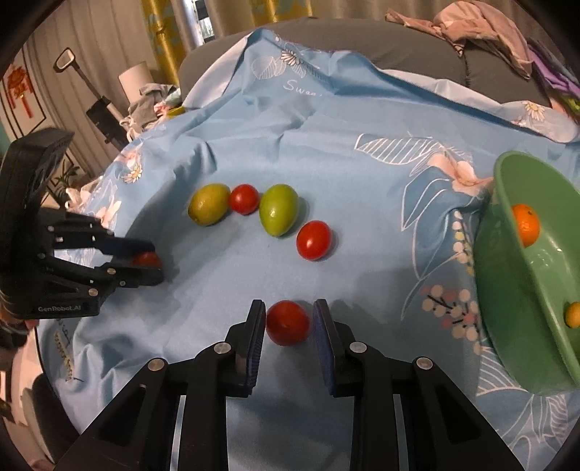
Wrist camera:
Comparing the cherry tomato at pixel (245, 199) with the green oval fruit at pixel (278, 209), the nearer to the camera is the green oval fruit.
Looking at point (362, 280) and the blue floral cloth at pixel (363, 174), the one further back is the blue floral cloth at pixel (363, 174).
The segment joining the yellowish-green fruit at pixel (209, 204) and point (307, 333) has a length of 13.8 cm.
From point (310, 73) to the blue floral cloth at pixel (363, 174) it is 34.9 cm.
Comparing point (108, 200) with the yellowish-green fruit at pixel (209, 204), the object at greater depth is point (108, 200).
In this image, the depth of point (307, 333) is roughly 12.7 cm.
